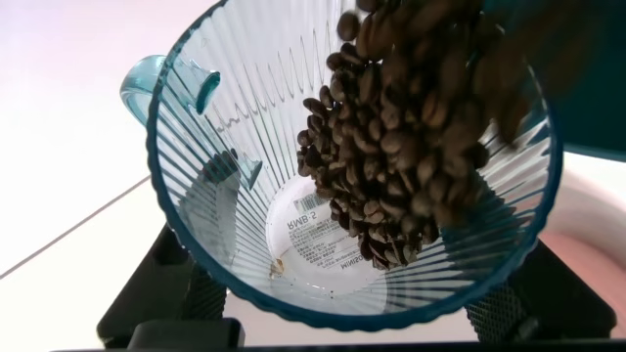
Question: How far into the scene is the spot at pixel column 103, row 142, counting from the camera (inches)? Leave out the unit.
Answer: 14.5

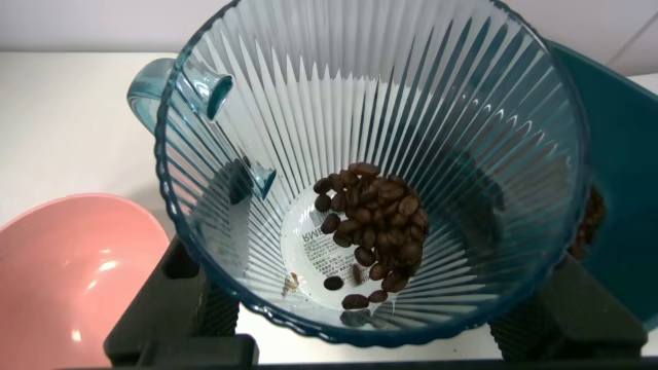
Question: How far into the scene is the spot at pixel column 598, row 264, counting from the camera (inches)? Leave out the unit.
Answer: 9.9

